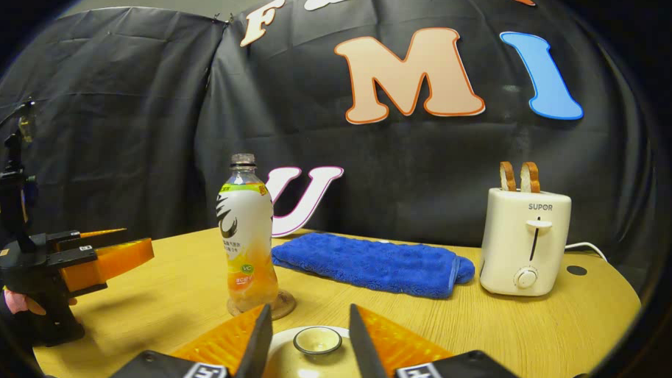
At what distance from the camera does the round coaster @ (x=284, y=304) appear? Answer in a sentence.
Relative to the camera, the round coaster @ (x=284, y=304) sits at a depth of 27.7 cm.
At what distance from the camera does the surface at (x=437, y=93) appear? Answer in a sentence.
Relative to the camera, the surface at (x=437, y=93) sits at a depth of 52.9 cm.
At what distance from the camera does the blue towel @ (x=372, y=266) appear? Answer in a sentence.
Relative to the camera, the blue towel @ (x=372, y=266) sits at a depth of 37.9 cm.
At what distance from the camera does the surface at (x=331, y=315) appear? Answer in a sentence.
Relative to the camera, the surface at (x=331, y=315) sits at a depth of 26.3 cm.
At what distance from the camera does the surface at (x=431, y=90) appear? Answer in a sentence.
Relative to the camera, the surface at (x=431, y=90) sits at a depth of 53.5 cm.
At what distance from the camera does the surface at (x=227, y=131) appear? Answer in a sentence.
Relative to the camera, the surface at (x=227, y=131) sits at a depth of 91.6 cm.
